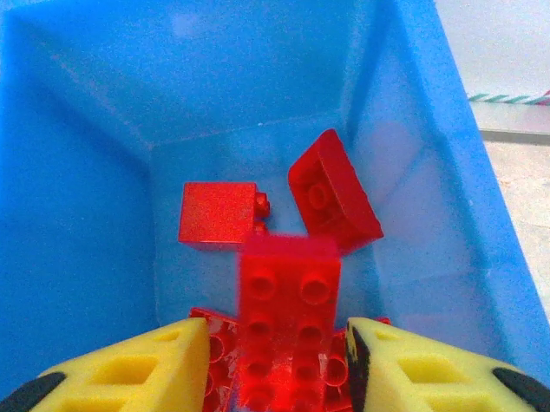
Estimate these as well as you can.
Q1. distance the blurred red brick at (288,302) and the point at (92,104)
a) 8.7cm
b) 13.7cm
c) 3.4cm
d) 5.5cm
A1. b)

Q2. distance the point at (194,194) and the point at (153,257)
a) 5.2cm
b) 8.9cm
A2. a)

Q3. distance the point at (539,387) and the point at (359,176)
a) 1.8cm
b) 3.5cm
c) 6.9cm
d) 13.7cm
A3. d)

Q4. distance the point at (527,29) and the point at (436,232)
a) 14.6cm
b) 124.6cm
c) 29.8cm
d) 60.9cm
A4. a)

